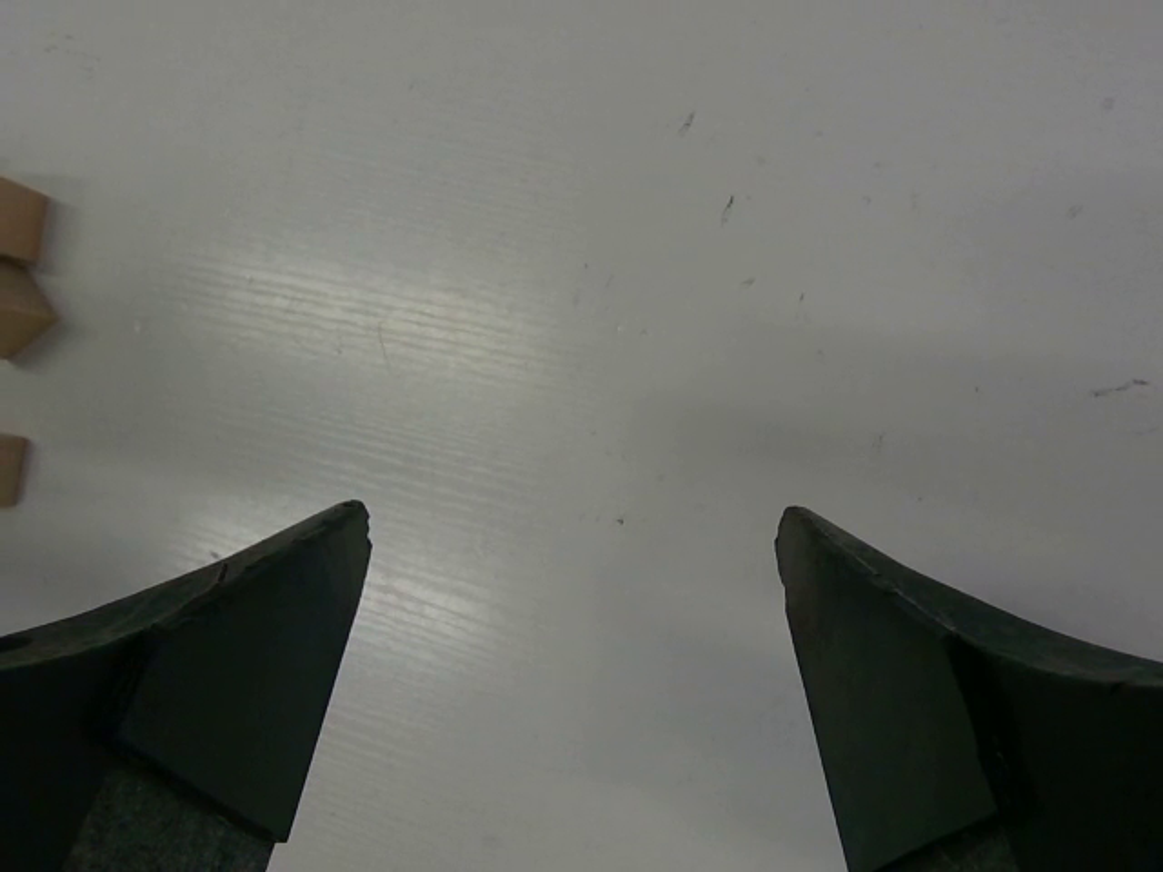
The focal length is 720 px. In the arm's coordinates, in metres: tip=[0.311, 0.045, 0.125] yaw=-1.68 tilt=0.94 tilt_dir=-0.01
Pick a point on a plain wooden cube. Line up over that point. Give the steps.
Plain wooden cube: pixel (13, 445)
Going straight down, the gripper lands at: (626, 502)
Error right in the picture ≈ -0.250 m
Error up in the picture ≈ 0.020 m
Picture right, in the arm's axes = (cos(yaw), sin(yaw)) = (cos(-1.68), sin(-1.68)) = (-0.109, -0.994)
Picture up, in the arm's axes = (-sin(yaw), cos(yaw)) = (0.994, -0.109)
Move = error right × picture right + error up × picture up = -0.250 × (-0.109, -0.994) + 0.020 × (0.994, -0.109) = (0.047, 0.246) m
Goal = tip + move = (0.311, 0.045) + (0.047, 0.246) = (0.358, 0.291) m
Length of the move = √(0.047² + 0.246²) = 0.250 m
Lined up before the move (within 0.02 m)? 0.250 ≥ 0.02, so no
